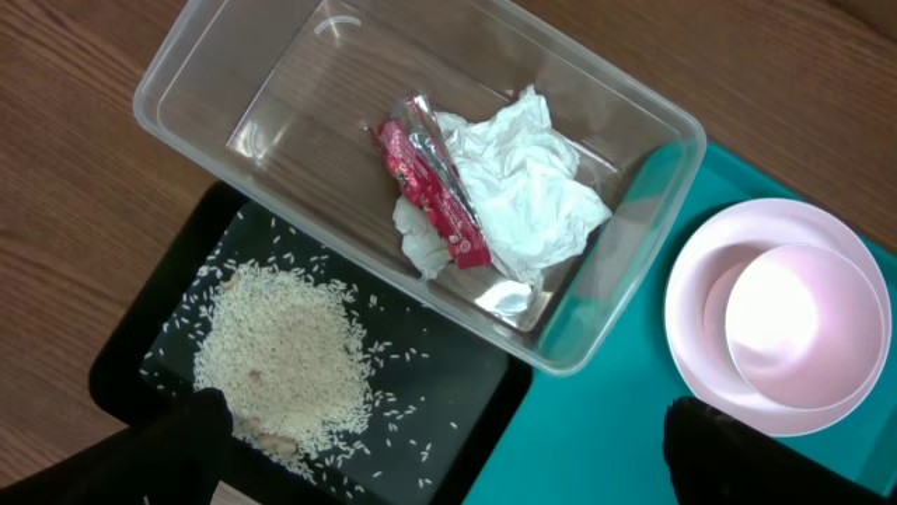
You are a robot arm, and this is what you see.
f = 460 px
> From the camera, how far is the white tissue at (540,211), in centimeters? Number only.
35
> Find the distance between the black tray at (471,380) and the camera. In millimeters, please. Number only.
362
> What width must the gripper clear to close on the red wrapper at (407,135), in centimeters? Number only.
4
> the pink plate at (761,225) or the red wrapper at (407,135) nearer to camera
red wrapper
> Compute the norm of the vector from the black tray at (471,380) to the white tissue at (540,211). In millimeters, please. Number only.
144
